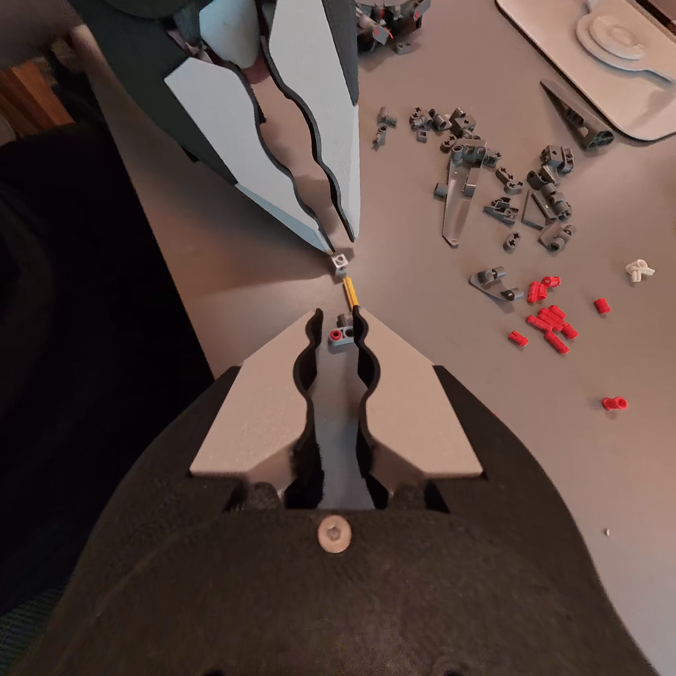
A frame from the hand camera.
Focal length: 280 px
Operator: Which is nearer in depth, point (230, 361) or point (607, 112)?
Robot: point (230, 361)
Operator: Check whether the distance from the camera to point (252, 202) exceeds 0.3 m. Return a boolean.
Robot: false
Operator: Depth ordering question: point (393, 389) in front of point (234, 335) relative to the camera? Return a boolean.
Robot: true
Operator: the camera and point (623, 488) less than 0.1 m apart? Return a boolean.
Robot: false
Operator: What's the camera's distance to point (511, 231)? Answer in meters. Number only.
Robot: 0.203
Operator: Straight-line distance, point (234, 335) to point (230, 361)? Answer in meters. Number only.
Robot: 0.015
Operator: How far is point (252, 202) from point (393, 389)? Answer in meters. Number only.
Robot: 0.161
